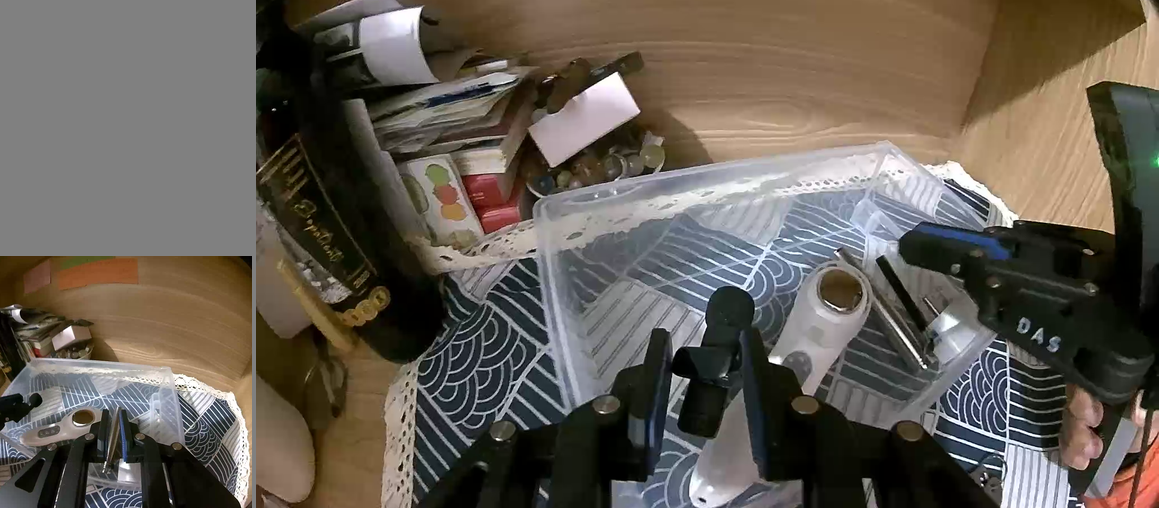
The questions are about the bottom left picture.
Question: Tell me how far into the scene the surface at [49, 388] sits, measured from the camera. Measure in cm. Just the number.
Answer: 22.6

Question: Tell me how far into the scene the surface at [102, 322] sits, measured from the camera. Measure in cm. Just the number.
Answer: 25.8

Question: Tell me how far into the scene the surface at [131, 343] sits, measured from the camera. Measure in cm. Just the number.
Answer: 27.8

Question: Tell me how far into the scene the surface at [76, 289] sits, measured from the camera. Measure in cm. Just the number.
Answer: 20.7

